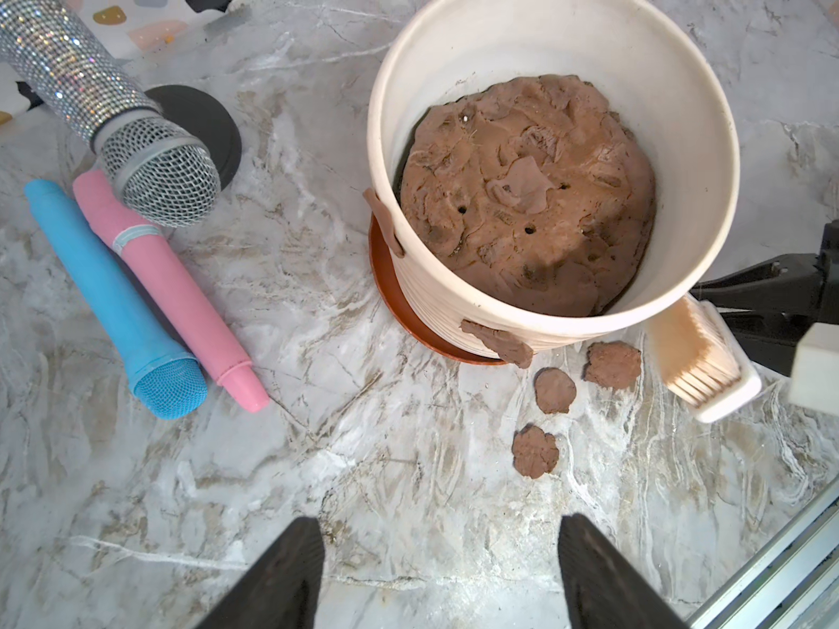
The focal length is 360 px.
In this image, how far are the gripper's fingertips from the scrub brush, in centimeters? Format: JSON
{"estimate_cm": 17.6}
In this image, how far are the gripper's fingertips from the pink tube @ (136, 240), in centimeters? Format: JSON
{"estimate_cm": 34.9}
